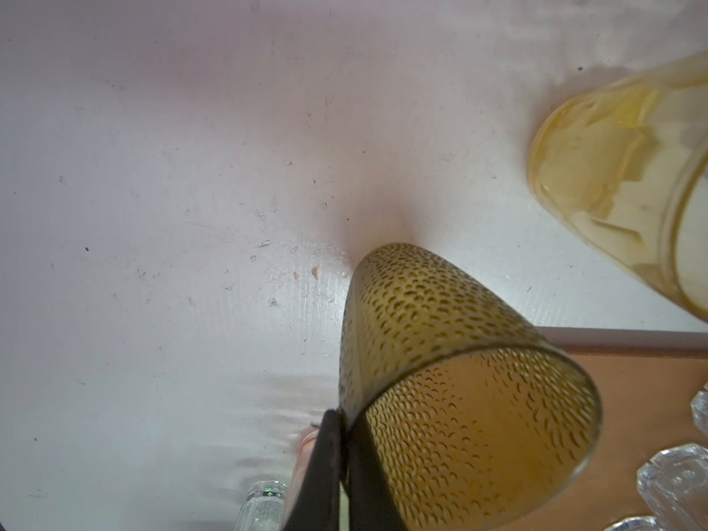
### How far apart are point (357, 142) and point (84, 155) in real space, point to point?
Around 145 mm

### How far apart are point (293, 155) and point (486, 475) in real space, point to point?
Around 157 mm

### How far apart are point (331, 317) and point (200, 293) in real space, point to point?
Around 86 mm

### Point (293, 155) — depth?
Around 156 mm

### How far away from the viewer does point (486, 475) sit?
Around 112 mm

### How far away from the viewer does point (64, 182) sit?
Around 155 mm

